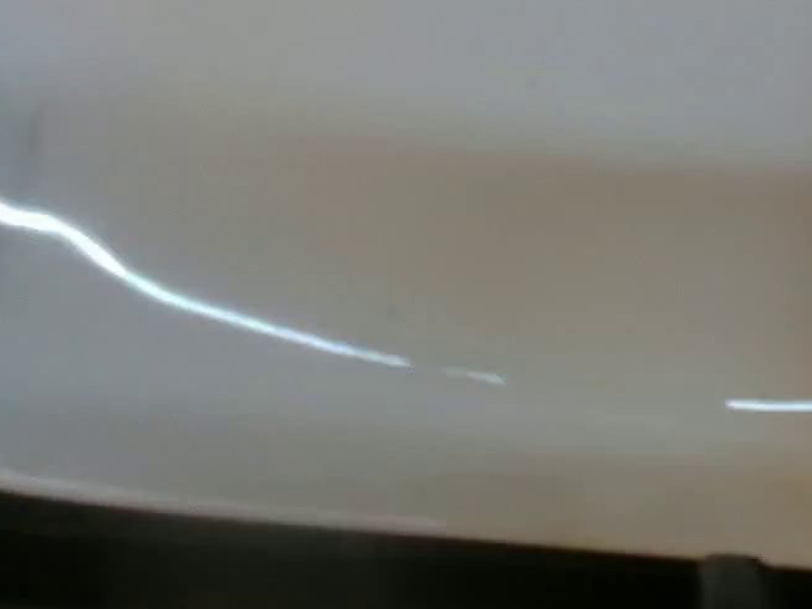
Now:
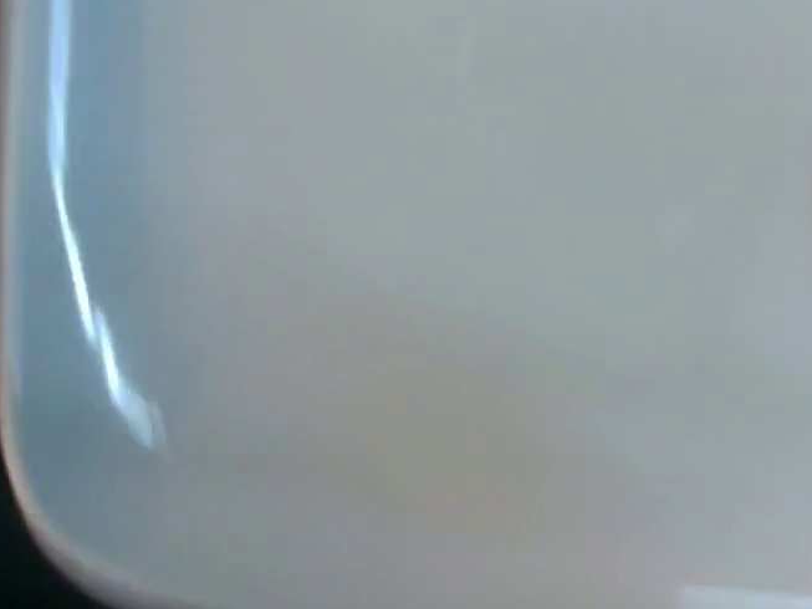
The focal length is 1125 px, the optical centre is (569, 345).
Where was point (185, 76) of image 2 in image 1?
out of view
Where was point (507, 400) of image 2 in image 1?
[539, 172]
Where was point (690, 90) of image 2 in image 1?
out of view
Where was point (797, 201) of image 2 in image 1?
out of view
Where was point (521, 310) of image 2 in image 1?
[543, 21]
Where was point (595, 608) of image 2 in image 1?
[702, 468]
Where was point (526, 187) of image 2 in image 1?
out of view
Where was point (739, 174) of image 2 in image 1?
out of view
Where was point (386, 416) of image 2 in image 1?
[360, 216]
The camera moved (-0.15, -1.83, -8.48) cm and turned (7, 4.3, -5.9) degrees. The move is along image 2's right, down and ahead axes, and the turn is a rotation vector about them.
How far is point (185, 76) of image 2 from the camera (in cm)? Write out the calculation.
In image 1: out of view, so can't triangulate
Depth by eye ≈ 22.3 cm
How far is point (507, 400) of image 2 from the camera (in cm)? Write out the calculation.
In image 1: (539, 172)
Lens distortion: small
With the camera's turn undone = (539, 172) rotated by (-7, -4.3, 5.9) degrees = (466, 304)
Parallax in y = 304 - 400 = -96 px
Pixels from centre = 304 - 345 = -41 px
Depth = (focal length * move down - pixels from centre * move ahead) / parallax = (1125 * (-1.83) - (-41) * (-8.48)) / (-96) = (-2058.75 - 347.68) / (-96) = -2406.43 / (-96) = 25.1 cm
